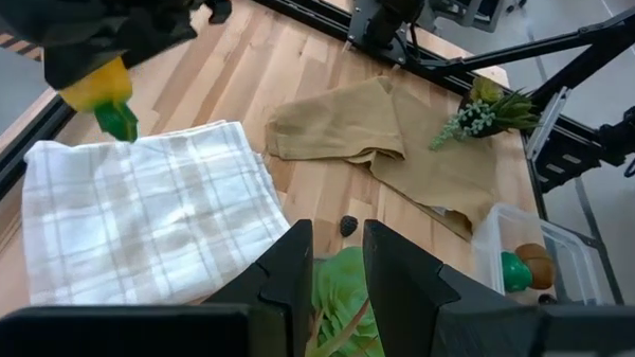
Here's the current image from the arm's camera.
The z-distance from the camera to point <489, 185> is 61 centimetres.
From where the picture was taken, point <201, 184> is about 39 centimetres away.
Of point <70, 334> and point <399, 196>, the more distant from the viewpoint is point <399, 196>.
